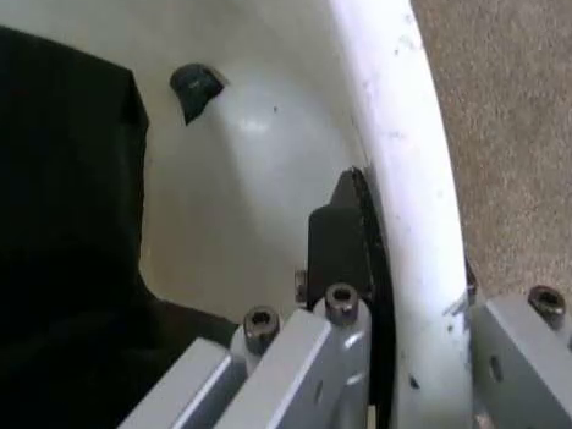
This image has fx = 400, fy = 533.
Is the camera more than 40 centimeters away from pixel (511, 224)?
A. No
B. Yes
A.
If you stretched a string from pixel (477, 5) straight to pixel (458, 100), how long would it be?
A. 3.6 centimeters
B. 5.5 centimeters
B.
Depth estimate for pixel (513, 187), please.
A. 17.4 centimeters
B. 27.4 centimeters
B.
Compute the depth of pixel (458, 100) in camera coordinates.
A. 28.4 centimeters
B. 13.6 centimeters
A.
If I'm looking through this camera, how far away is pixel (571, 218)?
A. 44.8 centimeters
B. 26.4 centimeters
B.
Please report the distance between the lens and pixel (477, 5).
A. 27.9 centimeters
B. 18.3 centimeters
A.
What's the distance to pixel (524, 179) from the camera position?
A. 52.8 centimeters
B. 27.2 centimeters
B.
